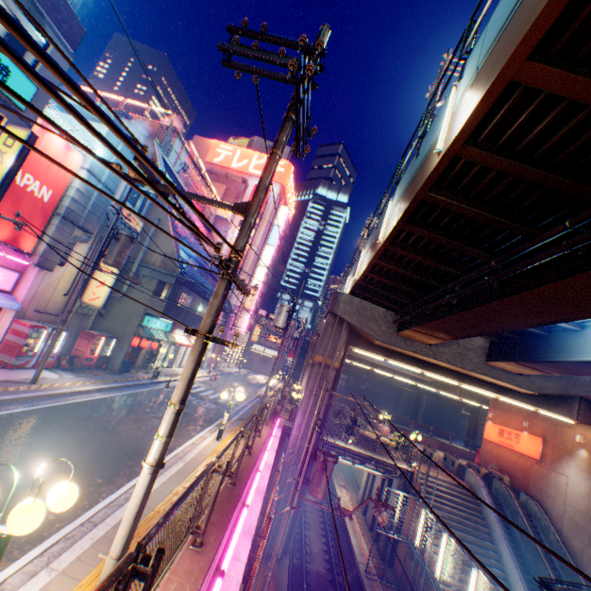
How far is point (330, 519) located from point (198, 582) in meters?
27.5

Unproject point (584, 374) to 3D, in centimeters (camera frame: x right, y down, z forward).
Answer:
(1295, 354, 1355)

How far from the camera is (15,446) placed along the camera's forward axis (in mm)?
7970

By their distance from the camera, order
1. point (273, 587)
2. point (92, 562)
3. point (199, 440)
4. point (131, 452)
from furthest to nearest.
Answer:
point (273, 587) > point (199, 440) > point (131, 452) > point (92, 562)

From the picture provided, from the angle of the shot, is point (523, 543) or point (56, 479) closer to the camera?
point (56, 479)

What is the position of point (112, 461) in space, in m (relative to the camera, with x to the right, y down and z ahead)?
(-5.40, 4.90, 8.88)

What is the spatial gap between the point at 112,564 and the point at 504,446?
97.8ft

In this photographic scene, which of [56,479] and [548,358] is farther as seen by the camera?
[548,358]

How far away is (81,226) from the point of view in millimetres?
14869

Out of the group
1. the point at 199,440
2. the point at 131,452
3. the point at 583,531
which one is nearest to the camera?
the point at 131,452

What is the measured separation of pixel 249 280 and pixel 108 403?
102ft

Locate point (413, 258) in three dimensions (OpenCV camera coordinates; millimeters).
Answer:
(4438, -1392, 11354)

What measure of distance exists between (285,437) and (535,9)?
22935 millimetres

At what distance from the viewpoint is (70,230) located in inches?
564

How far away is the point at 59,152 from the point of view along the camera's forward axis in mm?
12881

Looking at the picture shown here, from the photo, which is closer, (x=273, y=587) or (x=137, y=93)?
(x=273, y=587)

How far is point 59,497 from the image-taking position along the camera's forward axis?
321 cm

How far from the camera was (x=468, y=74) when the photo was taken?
20.8ft

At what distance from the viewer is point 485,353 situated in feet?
59.3

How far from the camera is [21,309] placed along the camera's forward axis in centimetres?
1365

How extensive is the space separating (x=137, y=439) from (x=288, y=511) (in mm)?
6520

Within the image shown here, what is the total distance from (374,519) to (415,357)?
47.0 feet

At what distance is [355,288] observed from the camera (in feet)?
57.7
